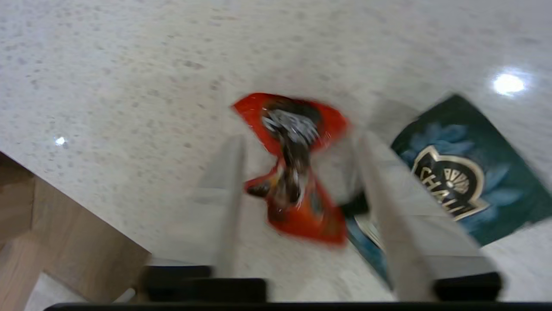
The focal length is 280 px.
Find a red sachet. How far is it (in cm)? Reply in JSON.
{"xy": [296, 125], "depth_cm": 13.9}
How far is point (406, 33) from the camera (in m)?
0.134
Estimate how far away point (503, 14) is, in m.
0.126
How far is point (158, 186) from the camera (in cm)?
17.7
